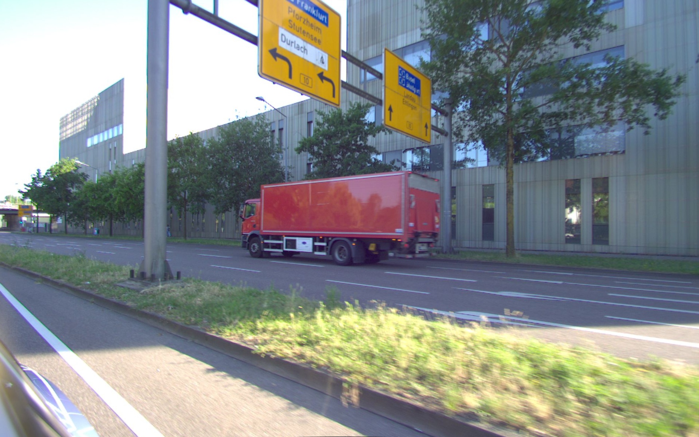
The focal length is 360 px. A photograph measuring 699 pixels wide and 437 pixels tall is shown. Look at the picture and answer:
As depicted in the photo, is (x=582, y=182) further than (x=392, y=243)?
Yes

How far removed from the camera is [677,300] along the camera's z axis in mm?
7432

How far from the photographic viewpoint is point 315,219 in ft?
49.1

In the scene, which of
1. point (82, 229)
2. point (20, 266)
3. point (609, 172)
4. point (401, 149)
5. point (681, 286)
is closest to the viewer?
point (681, 286)

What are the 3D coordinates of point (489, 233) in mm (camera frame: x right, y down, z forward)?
(9547, 1077, 23893)

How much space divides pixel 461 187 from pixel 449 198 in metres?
1.38

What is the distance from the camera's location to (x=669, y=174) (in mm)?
18406

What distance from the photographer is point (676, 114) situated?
1826 centimetres

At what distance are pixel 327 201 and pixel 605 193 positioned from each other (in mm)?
16195

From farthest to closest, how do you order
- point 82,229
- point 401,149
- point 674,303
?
point 82,229
point 401,149
point 674,303

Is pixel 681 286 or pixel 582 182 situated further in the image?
pixel 582 182

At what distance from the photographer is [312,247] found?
600 inches

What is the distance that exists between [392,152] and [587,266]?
17227mm

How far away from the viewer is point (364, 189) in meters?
13.5

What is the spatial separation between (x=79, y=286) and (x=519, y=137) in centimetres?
1931

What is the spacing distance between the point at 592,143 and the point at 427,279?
53.4 ft

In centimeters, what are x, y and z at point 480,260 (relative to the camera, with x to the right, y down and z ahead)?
(613, 188, 1630)

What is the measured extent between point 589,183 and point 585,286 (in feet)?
45.7

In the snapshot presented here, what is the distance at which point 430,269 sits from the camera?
544 inches

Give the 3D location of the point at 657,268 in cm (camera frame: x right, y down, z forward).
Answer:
(1093, 175, 1267)

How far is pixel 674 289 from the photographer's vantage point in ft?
29.6

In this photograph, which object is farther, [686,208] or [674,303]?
[686,208]

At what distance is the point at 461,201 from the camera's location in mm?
13367
